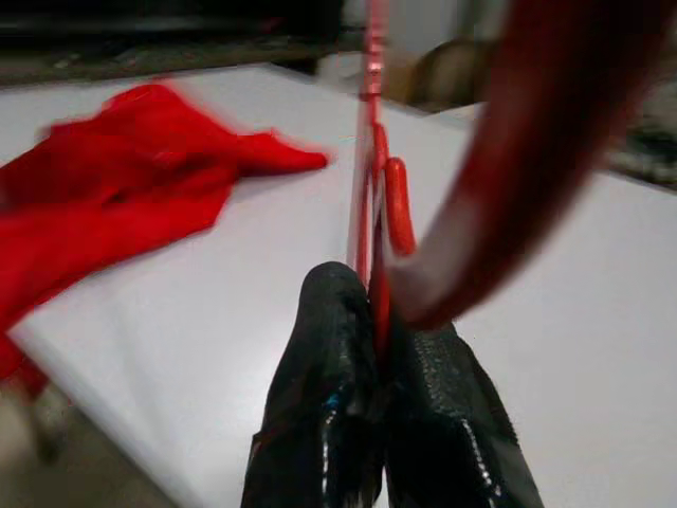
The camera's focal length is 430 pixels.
Distance from camera to the spot at pixel (89, 321) minus distance to the spot at pixel (470, 359): what is it? Roughly is fine.
212 mm.

Looking from the camera, how much further away is the spot at pixel (276, 160) than the spot at pixel (29, 325)? Roughly is fine.
199 mm.

Is distance camera to the spot at pixel (480, 167) smaller than 87 mm? Answer yes or no.
Yes.

If you measured straight from the spot at pixel (207, 216) to the spot at pixel (213, 180) with a ruler, what would you get? Roughly is fine.
55 mm.

how far away is the spot at pixel (207, 216) from the camera in this shot
Roughly is fine.
384 mm.

From this vantage point, how far off is the spot at pixel (213, 180)? Roughly is fine.
422 mm.

